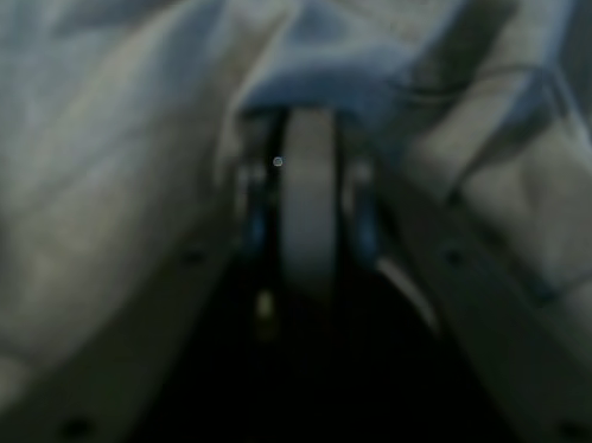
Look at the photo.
### Tell which is farther away: the point at <309, 248> or the point at <87, 403>. Return JSON.
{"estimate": "point at <309, 248>"}

### Tell which is farther away: the point at <489, 336> or the point at <328, 214>. Return JSON.
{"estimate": "point at <328, 214>"}

### How far apart, point to point, are the point at <489, 336> and the point at <328, 214> in m? Return JSON.
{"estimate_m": 0.035}

### I want to know how far the point at <87, 403> is from the point at <309, 248>. (in m) Return JSON.
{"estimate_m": 0.043}

